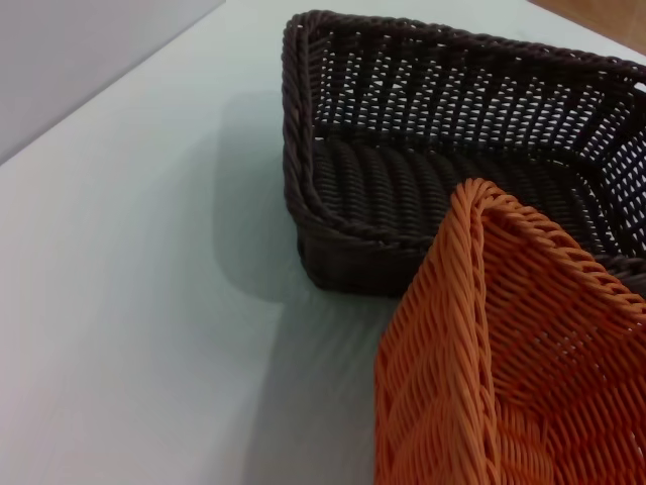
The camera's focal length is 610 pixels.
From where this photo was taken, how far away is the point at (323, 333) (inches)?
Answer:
~16.0 inches
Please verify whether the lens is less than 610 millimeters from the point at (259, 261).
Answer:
yes
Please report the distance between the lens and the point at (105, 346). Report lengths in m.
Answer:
~0.353 meters
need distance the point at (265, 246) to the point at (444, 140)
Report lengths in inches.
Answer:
~8.4 inches
